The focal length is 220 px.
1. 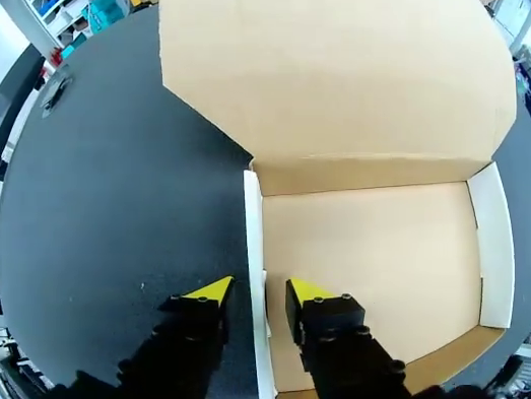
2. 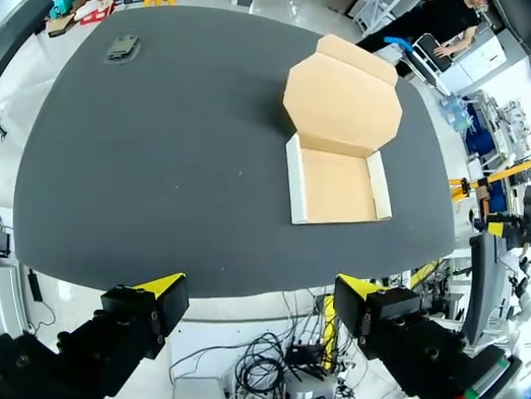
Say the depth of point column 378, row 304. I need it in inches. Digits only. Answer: 2.4
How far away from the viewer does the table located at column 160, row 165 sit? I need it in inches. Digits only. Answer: 11.5
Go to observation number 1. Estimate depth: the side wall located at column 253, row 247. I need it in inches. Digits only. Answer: 4.0
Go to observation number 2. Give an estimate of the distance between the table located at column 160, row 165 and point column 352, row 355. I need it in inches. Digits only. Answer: 63.2
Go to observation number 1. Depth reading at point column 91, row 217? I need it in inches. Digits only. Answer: 5.5
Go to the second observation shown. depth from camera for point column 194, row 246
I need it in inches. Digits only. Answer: 11.2
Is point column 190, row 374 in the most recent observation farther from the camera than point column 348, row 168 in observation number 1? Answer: Yep
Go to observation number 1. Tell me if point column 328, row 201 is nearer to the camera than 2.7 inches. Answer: Nope
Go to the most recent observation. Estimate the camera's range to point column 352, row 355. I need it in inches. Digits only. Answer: 43.9
